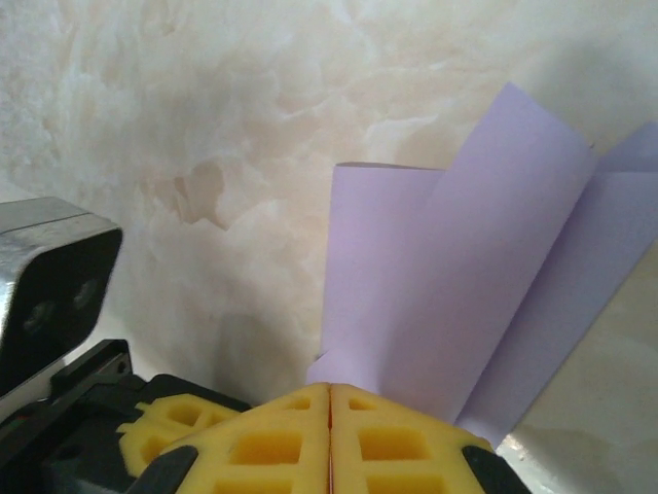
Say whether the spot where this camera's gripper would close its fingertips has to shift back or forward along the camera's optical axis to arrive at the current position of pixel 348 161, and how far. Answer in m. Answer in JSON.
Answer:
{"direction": "forward", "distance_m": 0.025}

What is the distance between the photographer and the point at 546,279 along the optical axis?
0.083 meters

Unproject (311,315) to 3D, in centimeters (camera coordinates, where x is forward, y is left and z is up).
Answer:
(13.3, 0.6, -2.1)

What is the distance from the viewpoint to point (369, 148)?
113 millimetres

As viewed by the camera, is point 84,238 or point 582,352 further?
point 84,238

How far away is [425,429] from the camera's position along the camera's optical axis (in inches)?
2.74

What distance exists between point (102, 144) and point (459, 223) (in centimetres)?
23.0

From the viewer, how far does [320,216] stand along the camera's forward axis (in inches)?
5.02

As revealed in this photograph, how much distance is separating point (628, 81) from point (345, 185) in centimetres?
6.9

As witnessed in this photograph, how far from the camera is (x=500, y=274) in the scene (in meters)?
0.087

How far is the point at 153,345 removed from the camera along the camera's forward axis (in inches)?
8.40

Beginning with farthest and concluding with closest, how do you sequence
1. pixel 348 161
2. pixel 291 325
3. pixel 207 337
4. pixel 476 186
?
pixel 207 337 → pixel 291 325 → pixel 348 161 → pixel 476 186

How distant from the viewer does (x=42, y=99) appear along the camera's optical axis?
0.316 meters

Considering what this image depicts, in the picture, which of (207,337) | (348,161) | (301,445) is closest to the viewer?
(301,445)

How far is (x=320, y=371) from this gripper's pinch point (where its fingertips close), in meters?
0.038

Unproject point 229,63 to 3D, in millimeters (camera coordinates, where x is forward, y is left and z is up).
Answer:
(153, 38, 71)

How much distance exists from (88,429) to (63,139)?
246mm

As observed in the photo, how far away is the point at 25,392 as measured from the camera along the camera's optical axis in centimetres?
13.4

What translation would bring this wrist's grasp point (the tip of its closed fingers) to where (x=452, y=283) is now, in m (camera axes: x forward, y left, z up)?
(0.001, -0.028, 0.028)

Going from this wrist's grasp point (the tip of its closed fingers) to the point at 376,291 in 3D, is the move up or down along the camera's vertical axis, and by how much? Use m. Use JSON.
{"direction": "up", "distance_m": 0.024}

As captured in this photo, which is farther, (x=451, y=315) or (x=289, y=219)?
(x=289, y=219)

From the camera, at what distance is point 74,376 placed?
0.487ft

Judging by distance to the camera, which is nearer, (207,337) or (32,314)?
(32,314)

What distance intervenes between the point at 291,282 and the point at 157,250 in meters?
0.098

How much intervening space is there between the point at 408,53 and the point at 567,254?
6.2cm

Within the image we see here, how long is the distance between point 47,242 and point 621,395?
12.8cm

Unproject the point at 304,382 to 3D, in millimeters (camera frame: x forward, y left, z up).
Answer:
(138, 8, -45)
